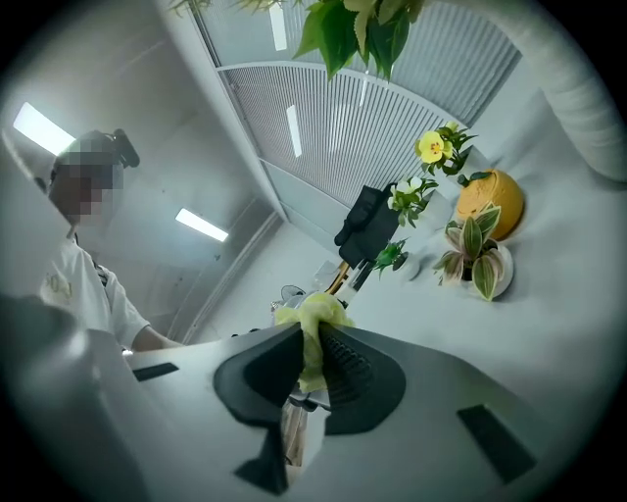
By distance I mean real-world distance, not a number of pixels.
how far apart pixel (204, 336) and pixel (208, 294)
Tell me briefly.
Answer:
The distance from pixel (204, 336) to pixel (208, 294) is 51.8 inches.
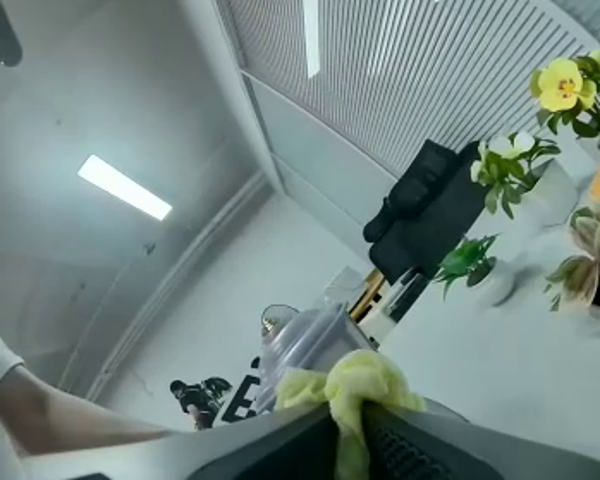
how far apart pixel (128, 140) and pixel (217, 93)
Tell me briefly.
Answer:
The distance from pixel (128, 140) to pixel (217, 93) is 37.5 inches.
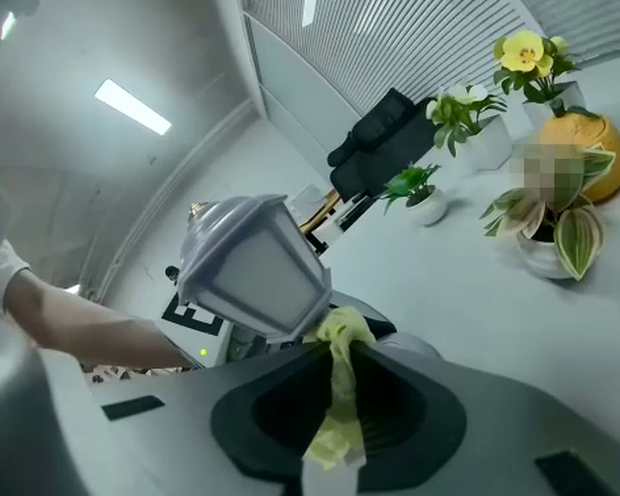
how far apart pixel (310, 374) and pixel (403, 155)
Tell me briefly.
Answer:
The distance from pixel (310, 374) to pixel (403, 155) is 36.8 inches.
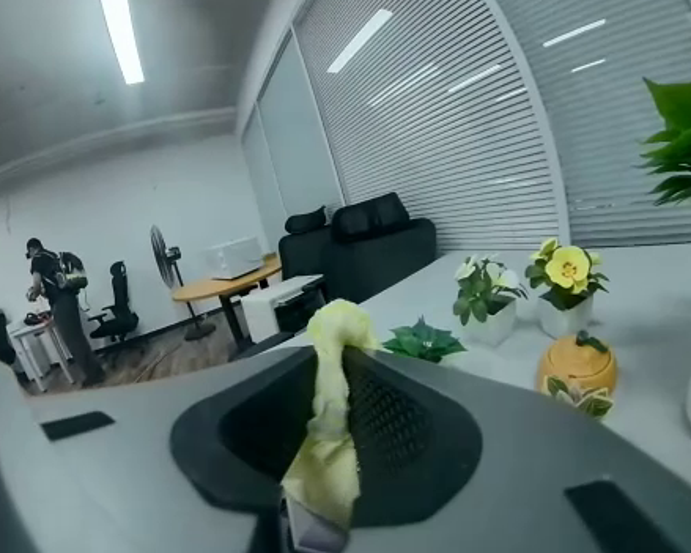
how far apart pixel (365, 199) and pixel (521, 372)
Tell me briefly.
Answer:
The distance from pixel (365, 199) to pixel (521, 372) is 43.8 inches.
